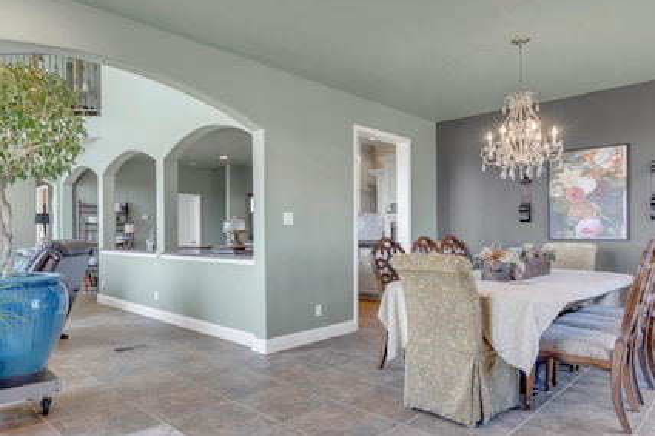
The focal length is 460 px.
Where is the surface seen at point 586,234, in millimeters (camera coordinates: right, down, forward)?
(2873, 201, 5382)

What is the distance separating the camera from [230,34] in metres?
3.62

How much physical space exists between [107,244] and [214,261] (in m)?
3.14

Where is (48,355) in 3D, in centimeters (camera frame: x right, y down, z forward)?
(-178, 87, 278)

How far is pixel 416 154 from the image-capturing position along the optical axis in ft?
20.8

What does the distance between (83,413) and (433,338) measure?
2.24m

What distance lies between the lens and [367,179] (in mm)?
8835

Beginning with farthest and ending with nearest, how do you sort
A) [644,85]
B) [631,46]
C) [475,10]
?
1. [644,85]
2. [631,46]
3. [475,10]

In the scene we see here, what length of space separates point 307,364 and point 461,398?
156 centimetres

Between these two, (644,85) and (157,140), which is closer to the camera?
(644,85)

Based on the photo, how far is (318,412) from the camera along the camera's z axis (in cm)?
287

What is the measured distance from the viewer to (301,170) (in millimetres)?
4629

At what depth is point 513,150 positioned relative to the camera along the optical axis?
417 cm

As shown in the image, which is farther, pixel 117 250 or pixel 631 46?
pixel 117 250

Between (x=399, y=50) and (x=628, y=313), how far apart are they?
260cm

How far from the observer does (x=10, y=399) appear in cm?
253

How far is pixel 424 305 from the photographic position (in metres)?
2.84

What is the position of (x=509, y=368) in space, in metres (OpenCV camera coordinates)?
(1.13, 0.95, 2.94)

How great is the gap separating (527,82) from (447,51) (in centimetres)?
136

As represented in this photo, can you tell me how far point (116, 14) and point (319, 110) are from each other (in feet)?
7.27

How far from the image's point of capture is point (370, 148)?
884cm

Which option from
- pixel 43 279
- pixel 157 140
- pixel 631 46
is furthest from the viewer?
pixel 157 140

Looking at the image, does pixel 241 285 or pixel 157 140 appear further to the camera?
pixel 157 140
